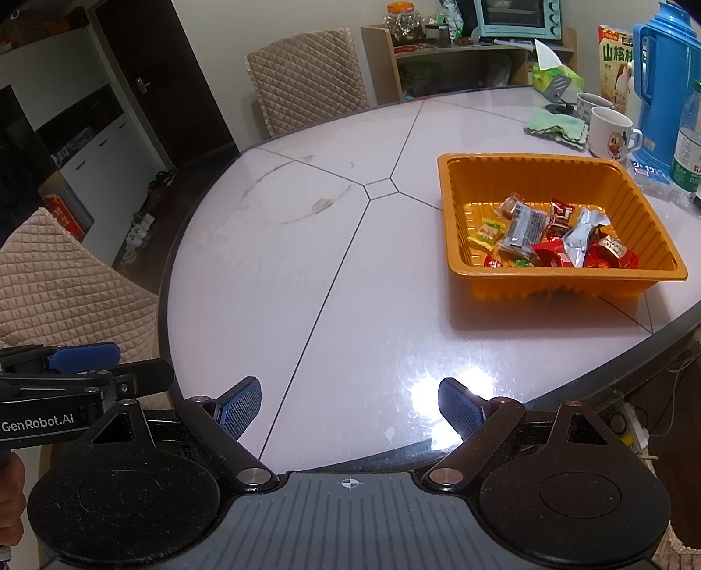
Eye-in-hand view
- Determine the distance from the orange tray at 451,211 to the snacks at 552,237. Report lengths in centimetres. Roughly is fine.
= 15
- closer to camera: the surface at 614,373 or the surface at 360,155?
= surface at 614,373
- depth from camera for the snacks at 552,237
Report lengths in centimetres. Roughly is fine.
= 34
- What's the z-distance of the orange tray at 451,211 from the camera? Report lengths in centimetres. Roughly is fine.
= 32
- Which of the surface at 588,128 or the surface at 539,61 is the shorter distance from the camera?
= surface at 588,128
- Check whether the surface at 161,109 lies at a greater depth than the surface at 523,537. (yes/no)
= Yes.
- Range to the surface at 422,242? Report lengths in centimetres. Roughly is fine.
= 40
